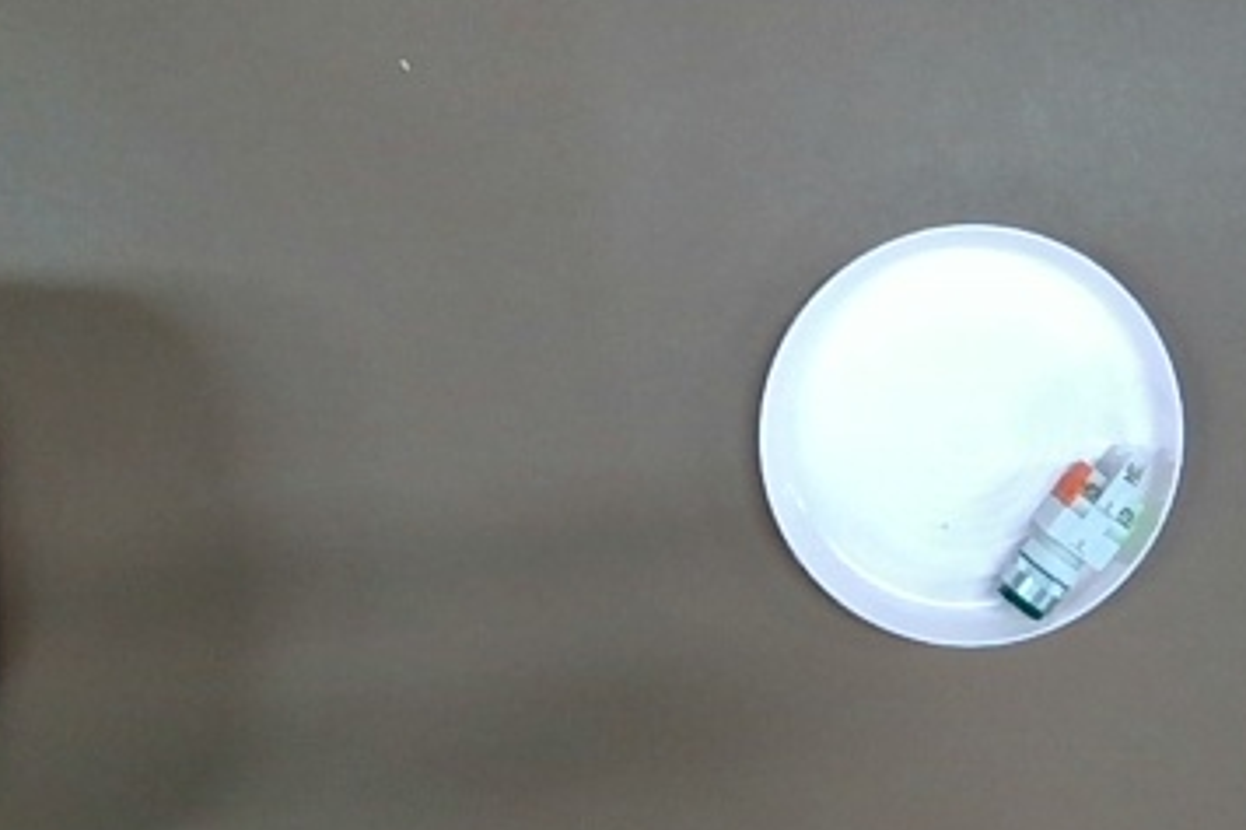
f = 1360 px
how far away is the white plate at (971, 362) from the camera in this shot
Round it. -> Approximately 24 in.
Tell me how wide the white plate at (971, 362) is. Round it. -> I'd say 7 in.
